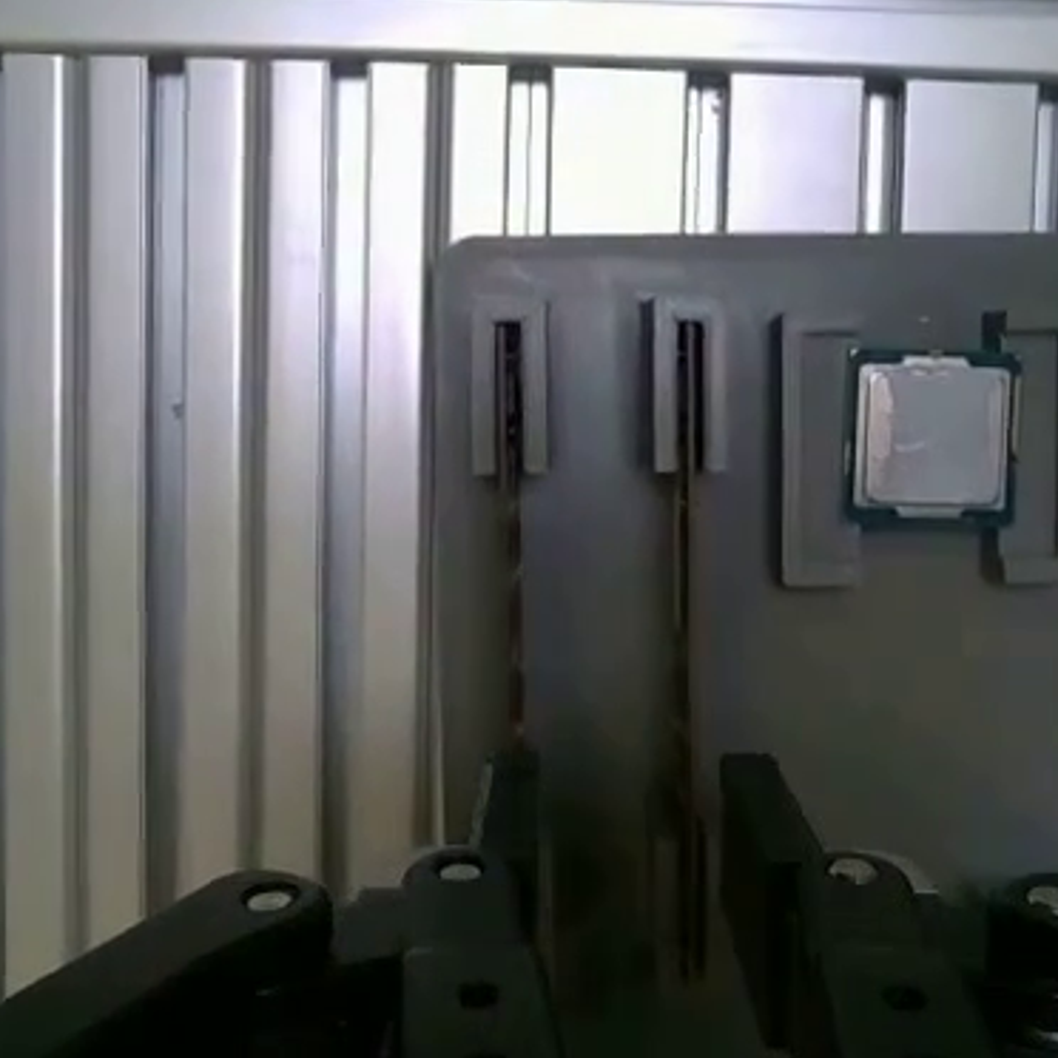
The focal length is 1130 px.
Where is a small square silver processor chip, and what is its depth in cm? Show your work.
Pixel: (934, 413)
Opposite edges: (930, 517), (934, 355)
Size in the image = sqrt((934 - 930)^2 + (517 - 355)^2) = 162 px
Real size ≈ 3.4 cm
Distance from the camera = focal length * real size / size in the image = 1130 * 3.4 / 162 = 23.7 cm
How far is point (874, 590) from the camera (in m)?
0.245
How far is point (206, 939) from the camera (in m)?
0.097
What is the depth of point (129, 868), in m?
0.250
